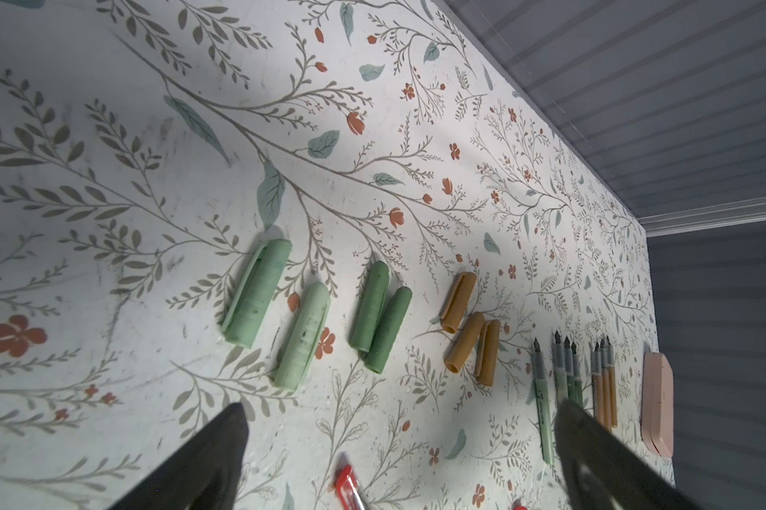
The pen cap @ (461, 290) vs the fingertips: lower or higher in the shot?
higher
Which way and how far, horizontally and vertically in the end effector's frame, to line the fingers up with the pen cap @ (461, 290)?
2.2 inches to the right, 2.8 inches down
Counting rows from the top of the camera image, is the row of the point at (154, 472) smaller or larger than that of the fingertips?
larger
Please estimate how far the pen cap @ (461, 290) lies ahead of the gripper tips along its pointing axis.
6.5 inches
